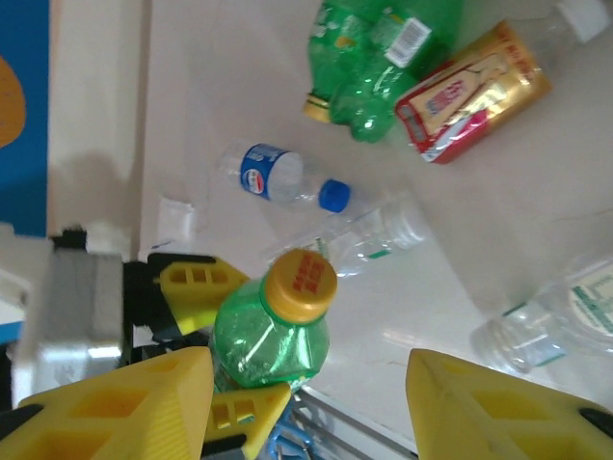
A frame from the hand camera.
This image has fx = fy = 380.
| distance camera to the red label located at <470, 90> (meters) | 0.250 |
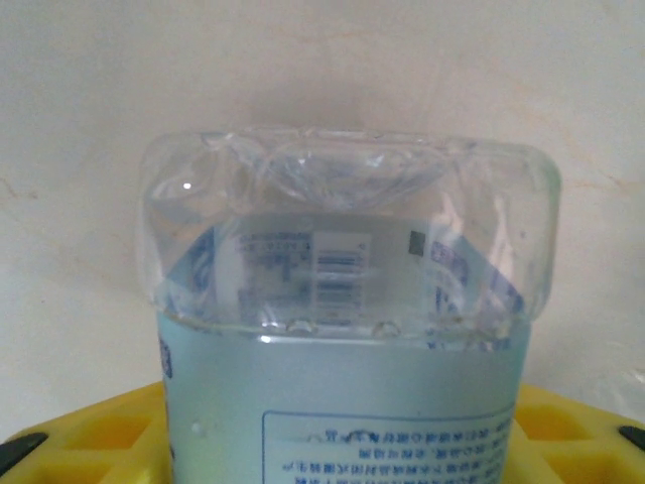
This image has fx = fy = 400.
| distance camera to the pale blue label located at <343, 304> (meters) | 0.056 |
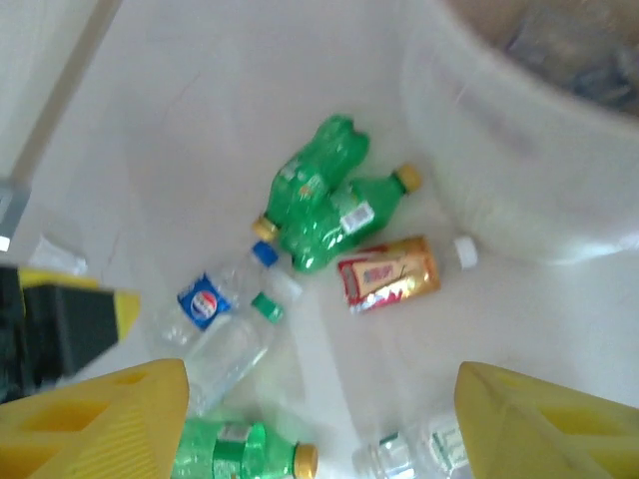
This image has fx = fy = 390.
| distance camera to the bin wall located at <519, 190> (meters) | 0.189 |
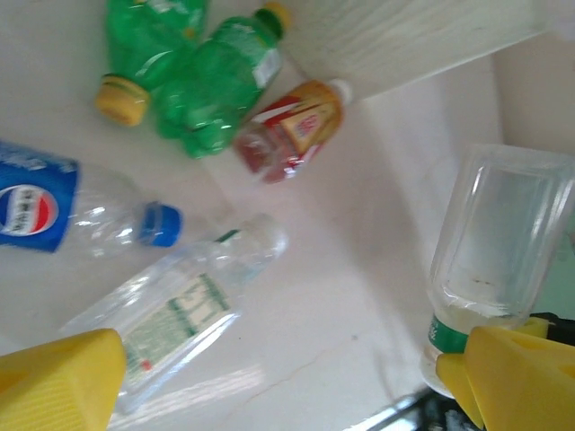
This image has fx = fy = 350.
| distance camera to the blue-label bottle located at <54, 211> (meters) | 0.183 |
